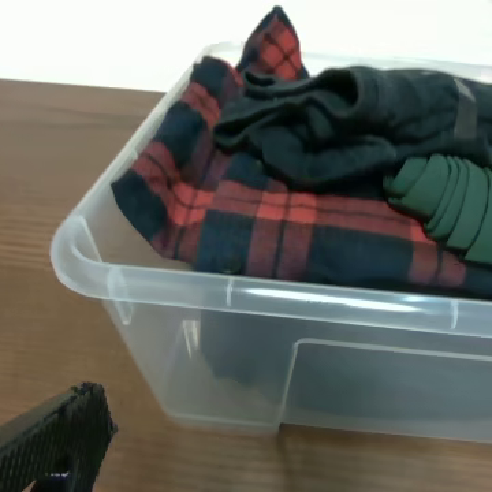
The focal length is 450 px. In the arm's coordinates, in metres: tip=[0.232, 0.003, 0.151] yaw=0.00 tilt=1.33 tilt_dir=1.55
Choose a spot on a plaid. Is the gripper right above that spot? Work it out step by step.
Plaid: pixel (222, 219)
Where the gripper would land: below the image
Offset right in the image ~ -0.038 m
Offset up in the image ~ 0.121 m
Image right, in the arm's axes = (cos(yaw), sin(yaw)) = (cos(0.00), sin(0.00)) = (1.000, 0.000)
Image up, in the arm's axes = (-sin(yaw), cos(yaw)) = (0.000, 1.000)
Move = offset right * image right + offset up * image up = -0.038 * (1.000, 0.000) + 0.121 * (0.000, 1.000) = (-0.038, 0.121) m
New position = tip + move = (0.232, 0.003) + (-0.038, 0.121) = (0.194, 0.124) m
Distance to move = sqrt((-0.038)**2 + 0.121**2) = 0.127 m
Lined up (within 0.02 m)? 0.127 >= 0.02, so no
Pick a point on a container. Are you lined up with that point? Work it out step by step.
Container: pixel (265, 353)
Where the gripper would land: below the image
Offset right in the image ~ -0.012 m
Offset up in the image ~ 0.070 m
Image right, in the arm's axes = (cos(yaw), sin(yaw)) = (cos(0.00), sin(0.00)) = (1.000, 0.000)
Image up, in the arm's axes = (-sin(yaw), cos(yaw)) = (0.000, 1.000)
Move = offset right * image right + offset up * image up = -0.012 * (1.000, 0.000) + 0.070 * (0.000, 1.000) = (-0.012, 0.070) m
New position = tip + move = (0.232, 0.003) + (-0.012, 0.070) = (0.220, 0.073) m
Distance to move = sqrt((-0.012)**2 + 0.070**2) = 0.071 m
Lined up (within 0.02 m)? 0.071 >= 0.02, so no
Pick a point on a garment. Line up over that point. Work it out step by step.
Garment: pixel (335, 125)
Where the gripper would land: below the image
Offset right in the image ~ 0.013 m
Offset up in the image ~ 0.149 m
Image right, in the arm's axes = (cos(yaw), sin(yaw)) = (cos(0.00), sin(0.00)) = (1.000, 0.000)
Image up, in the arm's axes = (-sin(yaw), cos(yaw)) = (0.000, 1.000)
Move = offset right * image right + offset up * image up = 0.013 * (1.000, 0.000) + 0.149 * (0.000, 1.000) = (0.013, 0.149) m
New position = tip + move = (0.232, 0.003) + (0.013, 0.149) = (0.245, 0.152) m
Distance to move = sqrt(0.013**2 + 0.149**2) = 0.150 m
Already lined up (within 0.02 m)? 0.150 >= 0.02, so no
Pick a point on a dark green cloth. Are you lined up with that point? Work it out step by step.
Dark green cloth: pixel (447, 192)
Where the gripper would land: below the image
Offset right in the image ~ 0.072 m
Offset up in the image ~ 0.137 m
Image right, in the arm's axes = (cos(yaw), sin(yaw)) = (cos(0.00), sin(0.00)) = (1.000, 0.000)
Image up, in the arm's axes = (-sin(yaw), cos(yaw)) = (0.000, 1.000)
Move = offset right * image right + offset up * image up = 0.072 * (1.000, 0.000) + 0.137 * (0.000, 1.000) = (0.072, 0.137) m
New position = tip + move = (0.232, 0.003) + (0.072, 0.137) = (0.304, 0.140) m
Distance to move = sqrt(0.072**2 + 0.137**2) = 0.155 m
Lined up (within 0.02 m)? 0.155 >= 0.02, so no
